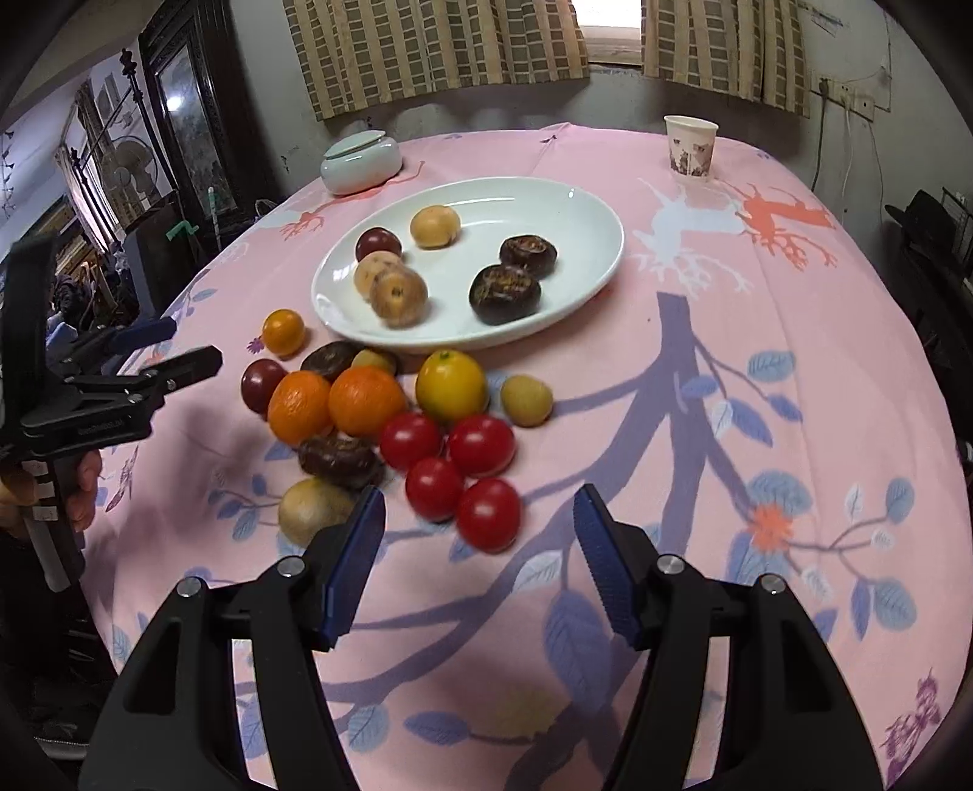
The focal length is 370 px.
Operator: Tell me which is smaller in real life, the paper cup or the red tomato at (488,515).
Robot: The red tomato.
Operator: Answer right or left: where is the red tomato at (488,515) relative to the paper cup in the photo?
Robot: Left.
Operator: what move in the camera's directions, left/right, up/down and forward/back, gets the white plate at (576,221) to where the paper cup at (691,135) is? No need to be exact.
Robot: 170 millimetres to the right, 160 millimetres up and 17 millimetres forward.
Operator: What is the depth of the white plate at (576,221) relative to the red tomato at (488,515), as seen from the camera: closer or farther?
Robot: Farther.
Operator: For reaching the red tomato at (488,515), does the paper cup go up or down in the picture?
Robot: Down.
